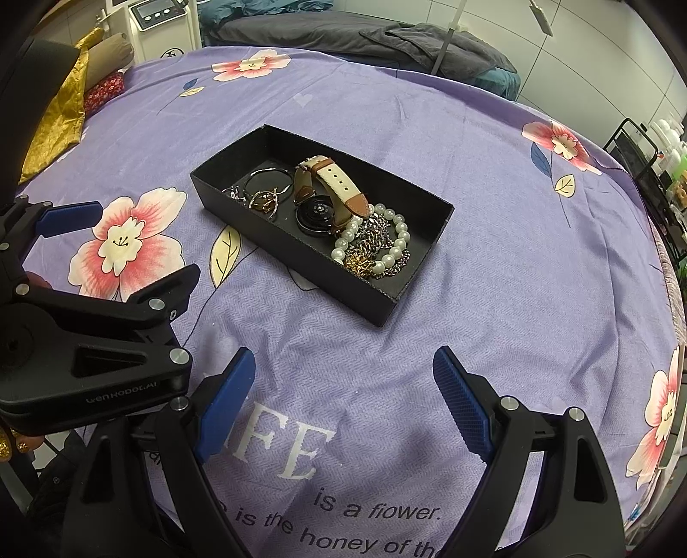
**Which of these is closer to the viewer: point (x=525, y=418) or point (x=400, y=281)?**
point (x=525, y=418)

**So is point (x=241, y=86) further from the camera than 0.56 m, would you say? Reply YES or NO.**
NO.

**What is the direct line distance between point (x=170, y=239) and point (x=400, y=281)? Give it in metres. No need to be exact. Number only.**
0.20

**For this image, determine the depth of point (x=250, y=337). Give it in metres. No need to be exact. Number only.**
0.16

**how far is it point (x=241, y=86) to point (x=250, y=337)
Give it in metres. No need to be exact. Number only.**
0.43

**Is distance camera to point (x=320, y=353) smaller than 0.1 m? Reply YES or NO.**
NO.

